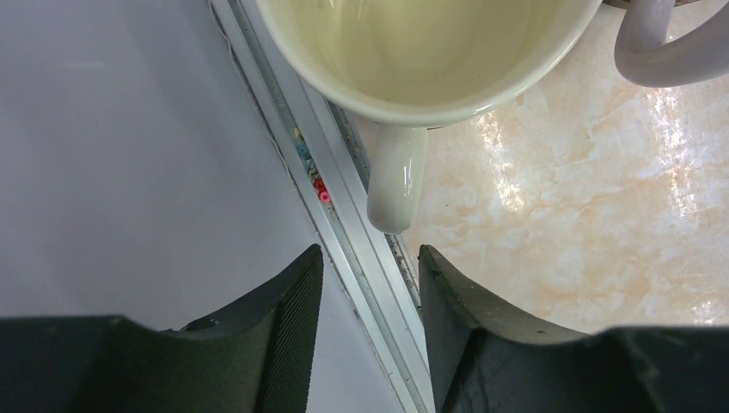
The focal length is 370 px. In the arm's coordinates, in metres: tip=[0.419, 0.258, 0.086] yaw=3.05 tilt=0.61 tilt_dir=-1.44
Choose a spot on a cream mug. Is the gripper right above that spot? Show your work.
Cream mug: at (416, 62)
Where the gripper would land: (387, 211)
Gap right in the picture ≈ 0.014 m
Gap up in the picture ≈ 0.078 m
Picture right, in the arm's axes = (cos(yaw), sin(yaw)) = (cos(3.05), sin(3.05)) = (-0.996, 0.091)
Picture up, in the arm's axes = (-sin(yaw), cos(yaw)) = (-0.091, -0.996)
Move = gap right × picture right + gap up × picture up = 0.014 × (-0.996, 0.091) + 0.078 × (-0.091, -0.996) = (-0.021, -0.076) m
New position = tip + move = (0.419, 0.258) + (-0.021, -0.076) = (0.398, 0.182) m
Distance to move = √((-0.021)² + (-0.076)²) = 0.079 m
Lined up (within 0.02 m)? 0.079 ≥ 0.02, so no
